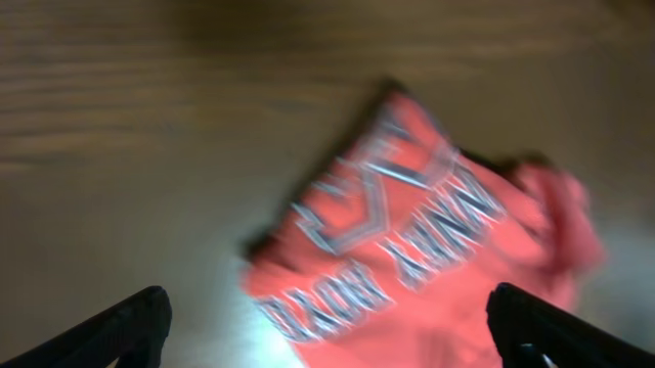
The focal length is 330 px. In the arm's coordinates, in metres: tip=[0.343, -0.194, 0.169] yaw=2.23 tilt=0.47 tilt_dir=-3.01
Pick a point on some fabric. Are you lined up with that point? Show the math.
Fabric: at (412, 229)
Going straight down, the gripper lands at: (274, 215)
Error right in the picture ≈ 0.113 m
Error up in the picture ≈ -0.013 m
Picture right, in the arm's axes = (cos(yaw), sin(yaw)) = (cos(2.23), sin(2.23)) = (-0.612, 0.790)
Picture up, in the arm's axes = (-sin(yaw), cos(yaw)) = (-0.790, -0.612)
Move = error right × picture right + error up × picture up = 0.113 × (-0.612, 0.790) + (-0.013) × (-0.790, -0.612) = (-0.059, 0.097) m
New position = tip + move = (0.343, -0.194) + (-0.059, 0.097) = (0.284, -0.097) m
Length of the move = √((-0.059)² + 0.097²) = 0.114 m
Lined up (within 0.02 m)? 0.114 ≥ 0.02, so no
